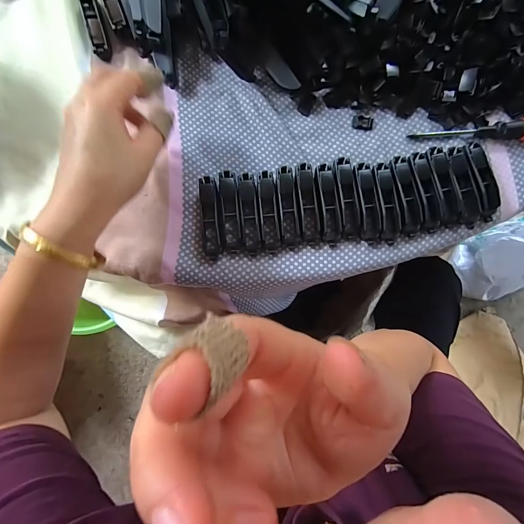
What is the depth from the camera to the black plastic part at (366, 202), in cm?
28.7
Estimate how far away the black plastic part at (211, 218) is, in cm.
28.4
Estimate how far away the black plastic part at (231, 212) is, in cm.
28.5
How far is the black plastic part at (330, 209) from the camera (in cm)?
28.6
